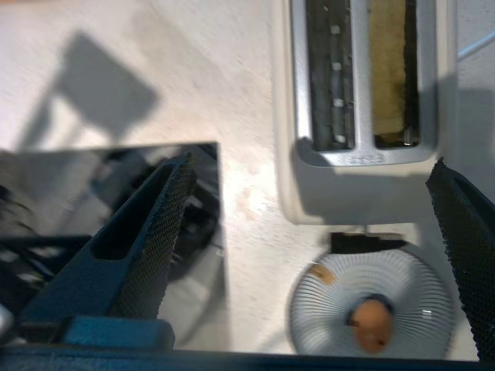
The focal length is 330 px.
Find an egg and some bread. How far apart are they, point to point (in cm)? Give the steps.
Egg: at (372, 322), depth ≈ 36.6 cm
Bread: at (387, 77), depth ≈ 22.4 cm
Difference in the image plane ≈ 22.7 cm
Depth difference = 36.6 - 22.4 = 14.2 cm
Total distance = √(difference in the image plane² + depth difference²) = √(22.7² + 14.2²) = 26.8 cm
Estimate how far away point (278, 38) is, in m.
0.230
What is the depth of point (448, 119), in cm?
21.5
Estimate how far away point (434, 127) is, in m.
0.217
